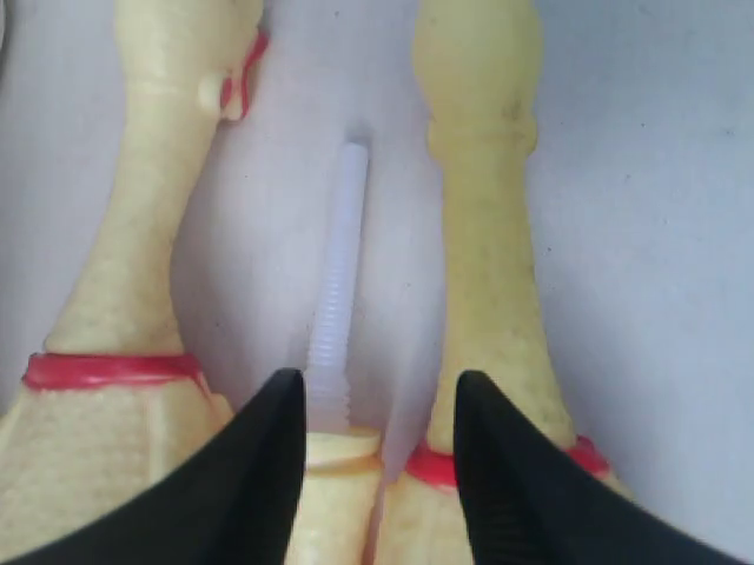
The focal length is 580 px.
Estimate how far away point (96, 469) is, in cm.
15.6
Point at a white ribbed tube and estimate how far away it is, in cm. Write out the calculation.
Position in the image: (328, 391)
Edge pixels: (324, 431), (345, 144)
Apparent span = sqrt((345 - 324)^2 + (431 - 144)^2) = 288 px
True span: about 10.1 cm
Distance from the camera = focal length * true span / apparent span = 580 * 10.1 / 288 = 20.3 cm
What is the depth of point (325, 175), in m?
0.213
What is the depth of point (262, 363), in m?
0.206
